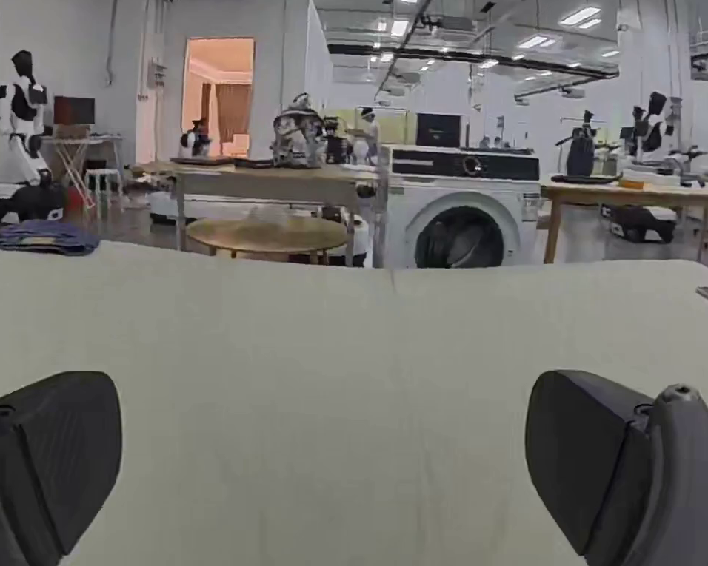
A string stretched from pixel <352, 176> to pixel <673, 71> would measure 674 centimetres.
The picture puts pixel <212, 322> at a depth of 68 centimetres.
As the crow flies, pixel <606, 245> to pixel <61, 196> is 562 centimetres.
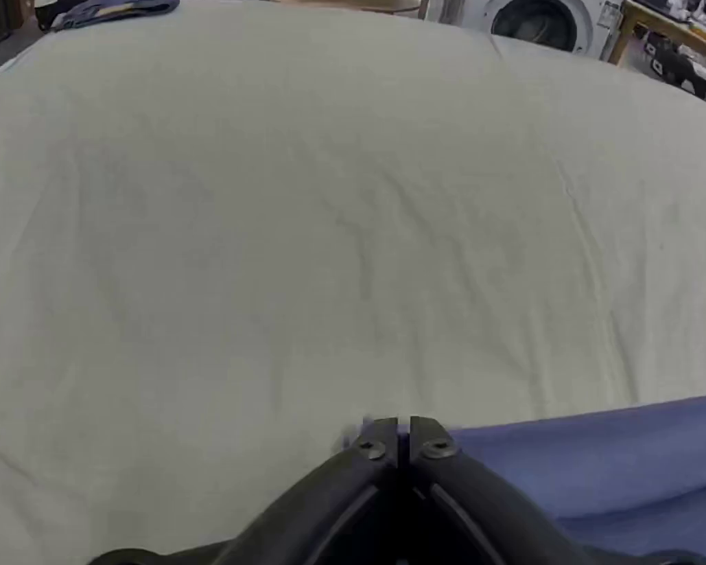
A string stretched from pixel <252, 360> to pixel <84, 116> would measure 40 centimetres.
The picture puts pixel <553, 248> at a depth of 34 centimetres.
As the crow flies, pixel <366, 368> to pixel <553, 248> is 22 centimetres.
